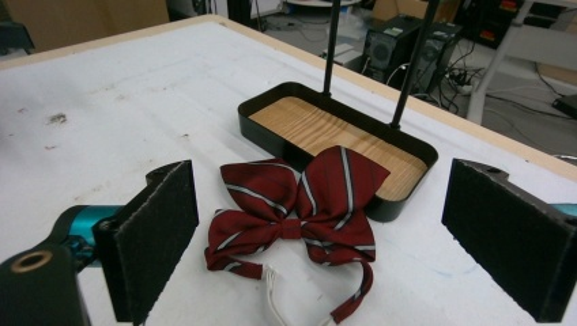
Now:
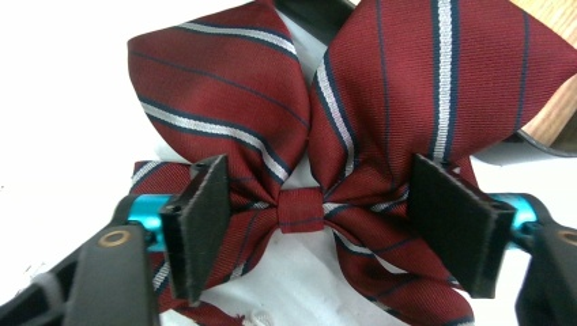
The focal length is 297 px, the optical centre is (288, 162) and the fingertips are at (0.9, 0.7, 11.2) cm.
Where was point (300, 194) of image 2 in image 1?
[292, 219]
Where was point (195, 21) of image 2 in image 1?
[251, 162]
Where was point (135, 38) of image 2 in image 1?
[225, 164]
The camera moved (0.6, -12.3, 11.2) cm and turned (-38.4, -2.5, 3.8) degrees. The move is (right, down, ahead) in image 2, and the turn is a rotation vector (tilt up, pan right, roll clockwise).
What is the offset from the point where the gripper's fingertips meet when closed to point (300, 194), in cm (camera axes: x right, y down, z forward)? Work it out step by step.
Same point in image 1: (292, 219)
Lens distortion: small
Corrected for the turn = (292, 219) rotated by (38.4, 2.5, -3.8) degrees = (303, 6)
Shift in y = 6 - 194 = -188 px
Pixels from centre = 6 - 162 = -156 px
Depth = (focal length · move down - pixels from centre · move ahead) / shift = (297 · (-12.3) - (-156) · 11.2) / (-188) = (-3653.1 - (-1747.2)) / (-188) = -1905.9 / (-188) = 10.1 cm
Right of the camera = (x - centre x) · depth / focal length = (300 - 288) · 10.1 / 297 = 0.4 cm
Down from the camera = (y - centre y) · depth / focal length = (194 - 162) · 10.1 / 297 = 1.1 cm
From the fingertips = (right, down, depth) - fingertips = (0.4, 1.1, 10.1) - (0.9, 0.7, 11.2) = (-0.5, 0.4, -1.1) cm
Would closing now pinch that exact spot? yes
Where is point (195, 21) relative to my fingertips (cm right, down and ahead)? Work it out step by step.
Same point in image 1: (251, 162)
Lens distortion: small
Corrected for the turn = (251, 162) rotated by (38.4, 2.5, -3.8) degrees = (248, -69)
Shift in y = -69 - 21 = -90 px
Pixels from centre = -69 - 162 = -231 px
Depth = (focal length · move down - pixels from centre · move ahead) / shift = (297 · (-12.3) - (-231) · 11.2) / (-90) = (-3653.1 - (-2587.2)) / (-90) = -1065.9 / (-90) = 11.8 cm
Right of the camera = (x - centre x) · depth / focal length = (195 - 288) · 11.8 / 297 = -3.7 cm
Down from the camera = (y - centre y) · depth / focal length = (21 - 162) · 11.8 / 297 = -5.6 cm
From the fingertips = (right, down, depth) - fingertips = (-3.7, -5.6, 11.8) - (0.9, 0.7, 11.2) = (-4.6, -6.3, 0.6) cm
Would closing now pinch that exact spot? no
